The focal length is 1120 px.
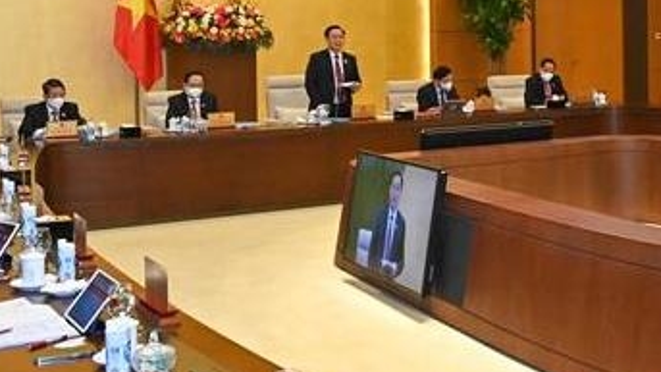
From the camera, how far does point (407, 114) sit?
8.60 meters

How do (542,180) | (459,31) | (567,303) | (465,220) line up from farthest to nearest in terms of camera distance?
(459,31) > (542,180) > (465,220) > (567,303)

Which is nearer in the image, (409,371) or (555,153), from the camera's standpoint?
(409,371)

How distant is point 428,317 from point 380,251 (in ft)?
1.79

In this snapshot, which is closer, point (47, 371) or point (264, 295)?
point (47, 371)

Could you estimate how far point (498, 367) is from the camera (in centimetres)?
429

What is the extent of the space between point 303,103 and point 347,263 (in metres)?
3.71

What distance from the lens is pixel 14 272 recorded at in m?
3.74

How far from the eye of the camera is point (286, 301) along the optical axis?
547cm

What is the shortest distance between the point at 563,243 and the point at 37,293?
5.88 feet

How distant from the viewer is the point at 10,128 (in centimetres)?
851

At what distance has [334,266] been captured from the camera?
614 centimetres

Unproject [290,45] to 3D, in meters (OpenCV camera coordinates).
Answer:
(-0.38, -1.35, 10.90)

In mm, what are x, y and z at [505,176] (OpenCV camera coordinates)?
(1045, -55, 6656)

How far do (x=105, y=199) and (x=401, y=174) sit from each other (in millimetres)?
2888

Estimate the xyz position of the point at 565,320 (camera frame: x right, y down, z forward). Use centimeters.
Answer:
(86, 50, 406)

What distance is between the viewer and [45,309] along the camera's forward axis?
127 inches

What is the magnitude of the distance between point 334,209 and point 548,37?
5.88 metres

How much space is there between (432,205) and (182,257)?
2.08m

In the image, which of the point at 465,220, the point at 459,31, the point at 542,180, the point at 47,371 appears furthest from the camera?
the point at 459,31

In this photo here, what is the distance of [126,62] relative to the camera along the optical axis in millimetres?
10129

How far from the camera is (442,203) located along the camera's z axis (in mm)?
4882

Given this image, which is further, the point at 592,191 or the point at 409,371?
the point at 592,191
